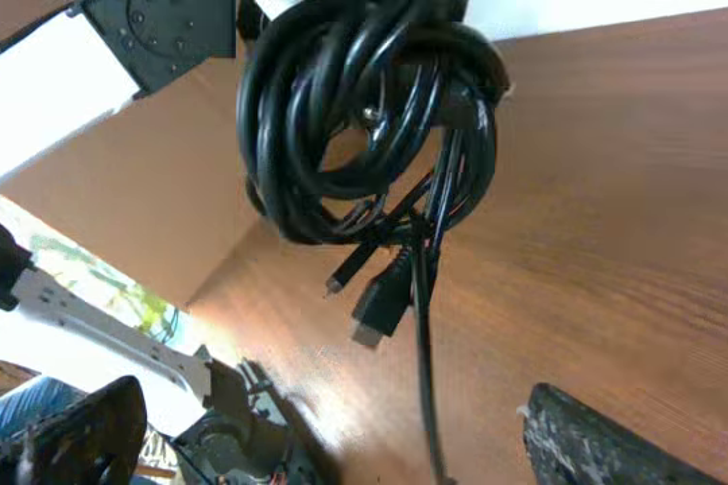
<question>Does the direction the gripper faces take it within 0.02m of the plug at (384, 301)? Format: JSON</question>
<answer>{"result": false}</answer>
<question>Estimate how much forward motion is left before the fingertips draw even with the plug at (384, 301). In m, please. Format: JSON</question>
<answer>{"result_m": 0.100}</answer>
